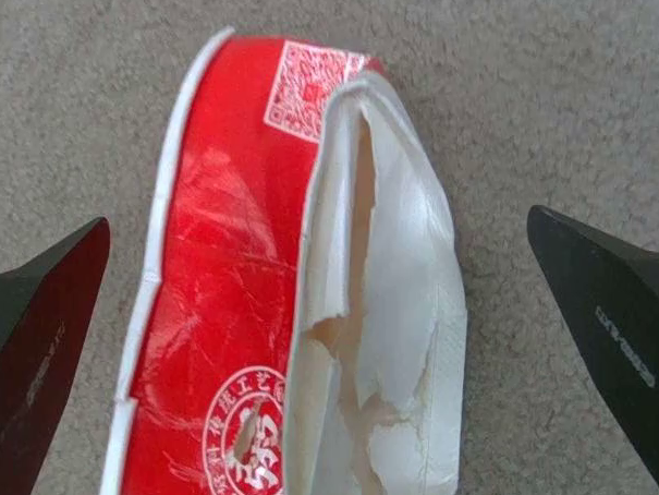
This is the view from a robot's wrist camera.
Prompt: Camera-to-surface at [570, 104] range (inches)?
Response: 7.8 in

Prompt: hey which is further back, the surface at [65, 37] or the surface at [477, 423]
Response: the surface at [65, 37]

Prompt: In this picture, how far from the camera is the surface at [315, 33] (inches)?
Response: 8.7 in

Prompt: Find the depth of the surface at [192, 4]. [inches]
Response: 9.1 in

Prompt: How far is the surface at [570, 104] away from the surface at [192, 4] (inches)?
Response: 6.2 in

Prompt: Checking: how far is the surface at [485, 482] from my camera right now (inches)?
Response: 6.9 in

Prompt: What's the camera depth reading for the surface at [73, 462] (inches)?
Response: 7.6 in

